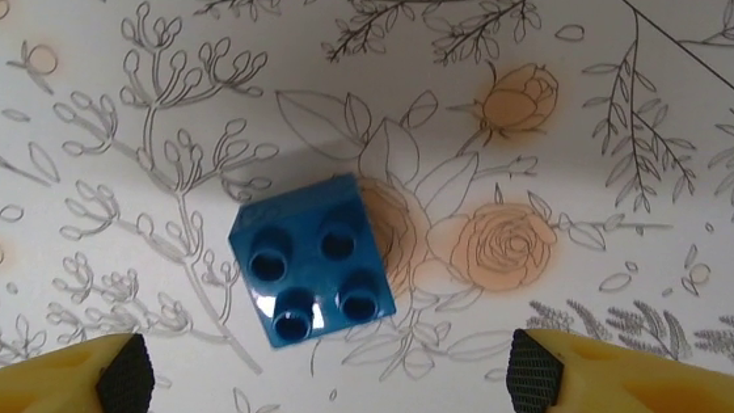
Prompt: What depth would a depth sensor at the camera report for the blue brick? In millimeters, please. A rough figure will do.
Response: 115 mm

Prompt: Do you know how wide the blue brick is? In millimeters, please. A rough figure will do.
Response: 30 mm

